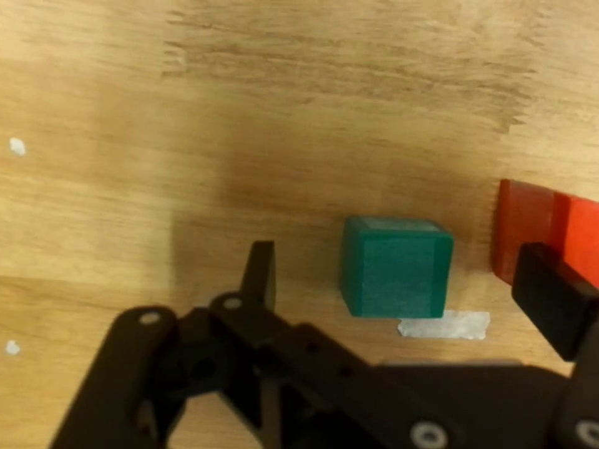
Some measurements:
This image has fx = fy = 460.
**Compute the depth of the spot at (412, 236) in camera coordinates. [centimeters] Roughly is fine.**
Close to 15 centimeters.

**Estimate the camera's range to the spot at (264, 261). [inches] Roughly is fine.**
Estimated at 6 inches.

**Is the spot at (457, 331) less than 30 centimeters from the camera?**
yes

